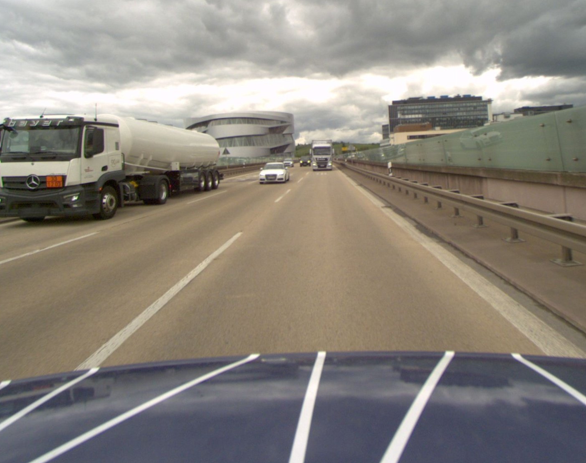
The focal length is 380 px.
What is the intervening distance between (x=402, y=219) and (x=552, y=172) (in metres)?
4.19

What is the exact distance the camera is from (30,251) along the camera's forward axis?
27.2 feet

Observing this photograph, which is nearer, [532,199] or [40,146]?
[532,199]

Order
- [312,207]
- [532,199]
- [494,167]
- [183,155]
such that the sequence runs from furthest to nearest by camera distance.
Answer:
1. [183,155]
2. [312,207]
3. [494,167]
4. [532,199]

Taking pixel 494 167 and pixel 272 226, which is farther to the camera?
pixel 272 226

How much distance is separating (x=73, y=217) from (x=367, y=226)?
24.9 feet

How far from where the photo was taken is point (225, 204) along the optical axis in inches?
608

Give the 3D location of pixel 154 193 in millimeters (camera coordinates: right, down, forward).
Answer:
(-5107, -1493, 14560)

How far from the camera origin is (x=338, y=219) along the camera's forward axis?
10.3 meters

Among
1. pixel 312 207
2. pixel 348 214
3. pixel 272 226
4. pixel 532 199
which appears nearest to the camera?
pixel 532 199

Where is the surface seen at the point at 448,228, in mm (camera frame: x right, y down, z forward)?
(3348, -70, 8003)

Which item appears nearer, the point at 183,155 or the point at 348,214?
the point at 348,214

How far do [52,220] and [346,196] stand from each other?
1046cm

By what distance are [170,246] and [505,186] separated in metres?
7.23

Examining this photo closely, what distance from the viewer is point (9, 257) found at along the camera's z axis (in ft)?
26.0

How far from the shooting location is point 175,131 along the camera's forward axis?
17.4 metres

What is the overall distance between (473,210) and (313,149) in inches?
1568

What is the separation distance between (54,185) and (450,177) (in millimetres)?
11196

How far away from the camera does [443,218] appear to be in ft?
29.6

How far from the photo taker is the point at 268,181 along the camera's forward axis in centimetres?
2513

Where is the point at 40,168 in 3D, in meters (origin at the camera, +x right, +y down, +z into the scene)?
(-6.48, -1.68, 10.21)

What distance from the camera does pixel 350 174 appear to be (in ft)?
107

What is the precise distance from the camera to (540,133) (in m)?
6.05
